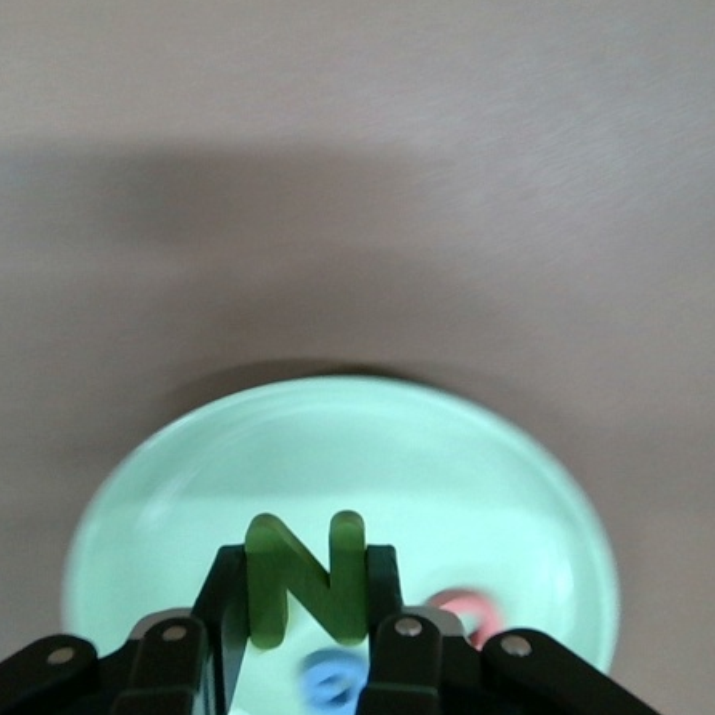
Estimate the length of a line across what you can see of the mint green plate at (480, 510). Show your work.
True size ≈ 17.6 cm
Edges: (88, 510), (600, 527)
Size in pixels = sqrt((600 - 88)^2 + (527 - 510)^2) = 512 px
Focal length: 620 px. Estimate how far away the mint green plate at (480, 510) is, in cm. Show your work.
Distance from the camera = focal length * true size / size in pixels = 620 * 17.6 / 512 = 21.3 cm
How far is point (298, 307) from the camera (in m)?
0.22
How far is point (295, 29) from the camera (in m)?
0.19
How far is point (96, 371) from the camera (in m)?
0.23
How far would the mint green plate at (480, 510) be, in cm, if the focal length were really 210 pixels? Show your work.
Distance from the camera = focal length * true size / size in pixels = 210 * 17.6 / 512 = 7.2 cm
